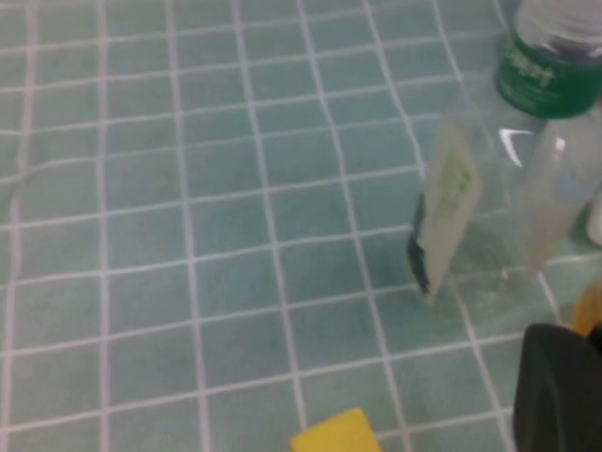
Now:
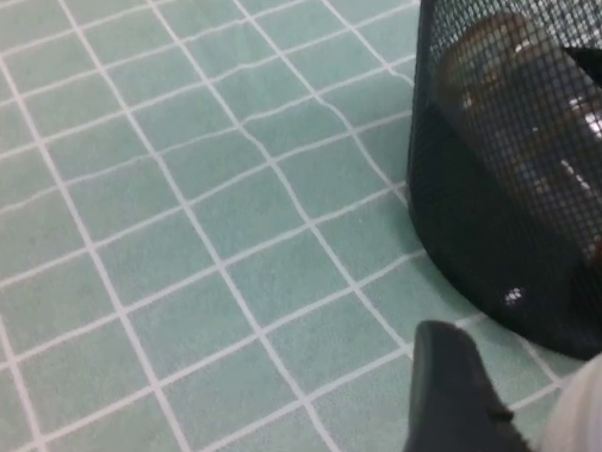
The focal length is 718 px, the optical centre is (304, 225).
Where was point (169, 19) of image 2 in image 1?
out of view
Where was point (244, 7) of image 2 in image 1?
out of view
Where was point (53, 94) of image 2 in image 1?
out of view
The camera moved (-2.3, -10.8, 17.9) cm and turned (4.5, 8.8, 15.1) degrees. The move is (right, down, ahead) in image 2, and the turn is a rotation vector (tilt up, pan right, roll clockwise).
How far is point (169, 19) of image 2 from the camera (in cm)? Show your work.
In image 1: out of view, so can't triangulate
Estimated depth: about 44.4 cm
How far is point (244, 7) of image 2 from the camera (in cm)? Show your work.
In image 1: out of view, so can't triangulate
Estimated depth: about 45.0 cm
